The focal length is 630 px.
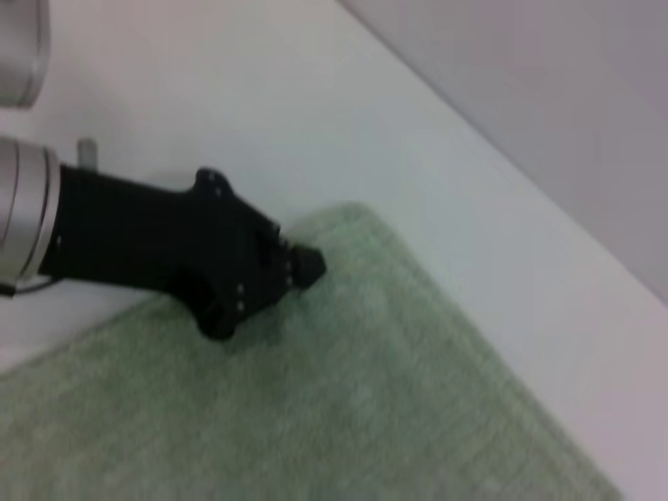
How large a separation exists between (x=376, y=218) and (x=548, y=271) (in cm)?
11.3

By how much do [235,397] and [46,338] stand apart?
10.0 cm

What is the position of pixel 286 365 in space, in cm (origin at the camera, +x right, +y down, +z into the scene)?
(-2.8, 5.8, 31.9)

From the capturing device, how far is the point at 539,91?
1.348ft

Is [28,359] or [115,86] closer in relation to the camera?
[28,359]

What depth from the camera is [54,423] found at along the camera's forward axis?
0.28m

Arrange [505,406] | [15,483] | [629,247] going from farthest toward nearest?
[629,247] > [505,406] > [15,483]

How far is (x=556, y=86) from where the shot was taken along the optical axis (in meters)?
0.40

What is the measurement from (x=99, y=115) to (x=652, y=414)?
373mm

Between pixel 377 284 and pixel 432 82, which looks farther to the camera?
pixel 432 82

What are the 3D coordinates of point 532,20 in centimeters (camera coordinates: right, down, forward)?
(11.8, -14.3, 39.4)

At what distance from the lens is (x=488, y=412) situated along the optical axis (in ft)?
1.07

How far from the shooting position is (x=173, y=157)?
395 mm

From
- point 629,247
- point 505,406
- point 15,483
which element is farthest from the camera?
point 629,247

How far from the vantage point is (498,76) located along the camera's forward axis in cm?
43.2

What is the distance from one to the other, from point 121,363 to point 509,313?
0.710 feet

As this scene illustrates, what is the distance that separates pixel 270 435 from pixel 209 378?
1.62 inches

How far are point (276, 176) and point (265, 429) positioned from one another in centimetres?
16.7

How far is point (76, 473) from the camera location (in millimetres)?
275

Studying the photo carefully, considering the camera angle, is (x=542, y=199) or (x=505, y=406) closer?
(x=505, y=406)

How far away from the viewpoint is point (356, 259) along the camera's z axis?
36.7 centimetres

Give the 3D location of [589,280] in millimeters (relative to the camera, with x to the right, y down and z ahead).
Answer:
(156, 18, 401)

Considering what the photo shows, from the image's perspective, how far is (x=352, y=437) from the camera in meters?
0.30
